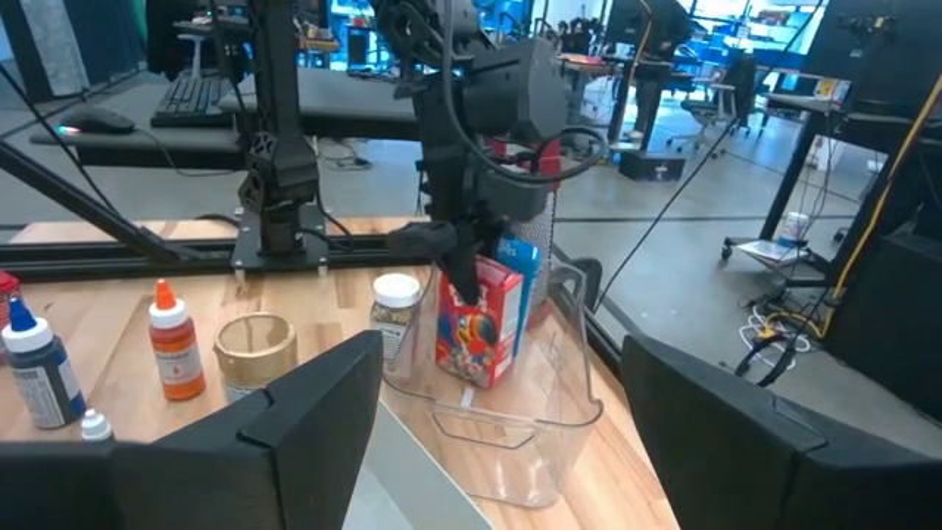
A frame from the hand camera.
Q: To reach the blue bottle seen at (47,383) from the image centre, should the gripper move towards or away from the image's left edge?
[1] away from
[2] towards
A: 2
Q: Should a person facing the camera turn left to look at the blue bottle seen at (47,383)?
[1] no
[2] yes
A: 1
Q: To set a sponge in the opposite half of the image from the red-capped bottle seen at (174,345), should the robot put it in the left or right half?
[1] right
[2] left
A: 1
